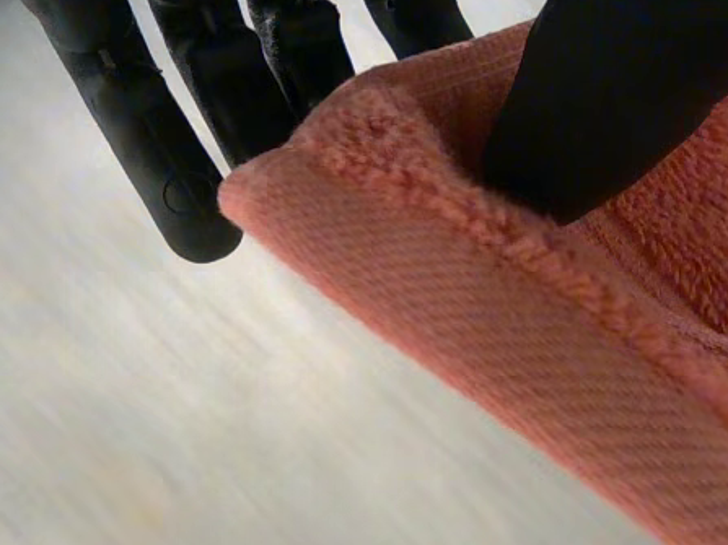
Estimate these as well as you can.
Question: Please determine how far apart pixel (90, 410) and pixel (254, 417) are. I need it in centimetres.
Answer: I get 17.0 centimetres.

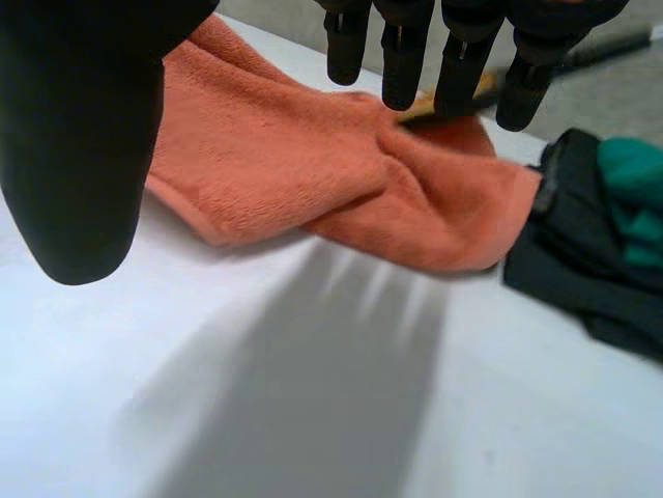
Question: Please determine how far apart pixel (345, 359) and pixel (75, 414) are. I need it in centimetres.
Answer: I get 11.5 centimetres.

